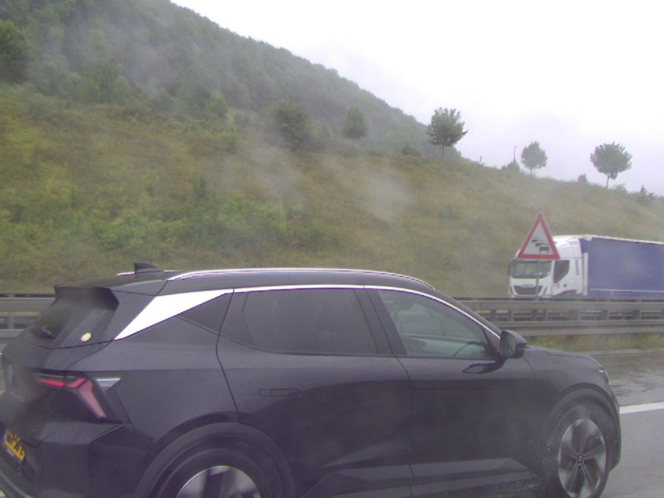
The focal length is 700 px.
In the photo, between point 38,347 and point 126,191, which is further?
point 126,191

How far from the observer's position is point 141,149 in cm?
5277

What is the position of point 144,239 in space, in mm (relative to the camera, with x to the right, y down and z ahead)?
(-10152, -518, 36701)

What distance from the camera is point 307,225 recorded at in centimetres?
4573

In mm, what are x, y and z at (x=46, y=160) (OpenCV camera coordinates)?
(-18719, -5564, 43970)

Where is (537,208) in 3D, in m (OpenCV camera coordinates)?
(4.56, -0.87, 16.47)

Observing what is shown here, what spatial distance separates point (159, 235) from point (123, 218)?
2.32 m

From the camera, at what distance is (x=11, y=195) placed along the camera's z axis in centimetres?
3584

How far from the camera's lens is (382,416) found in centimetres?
390

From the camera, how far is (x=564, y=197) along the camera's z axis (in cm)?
1617

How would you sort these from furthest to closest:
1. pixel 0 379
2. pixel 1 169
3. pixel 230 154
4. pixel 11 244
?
1. pixel 230 154
2. pixel 1 169
3. pixel 11 244
4. pixel 0 379

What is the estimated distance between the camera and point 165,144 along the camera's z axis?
54647mm

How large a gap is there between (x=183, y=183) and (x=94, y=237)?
1365 centimetres

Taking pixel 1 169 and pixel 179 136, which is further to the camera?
pixel 179 136

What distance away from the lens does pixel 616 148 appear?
15.7 meters

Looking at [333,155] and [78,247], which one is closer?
[78,247]

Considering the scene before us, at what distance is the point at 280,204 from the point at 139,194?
12055 mm

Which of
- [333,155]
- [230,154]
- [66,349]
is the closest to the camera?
[66,349]

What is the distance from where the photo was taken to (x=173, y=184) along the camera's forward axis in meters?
46.9

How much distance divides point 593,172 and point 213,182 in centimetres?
3482

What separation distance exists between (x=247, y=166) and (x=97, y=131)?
12.4m

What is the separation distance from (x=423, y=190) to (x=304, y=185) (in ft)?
51.0

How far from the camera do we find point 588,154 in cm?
1592
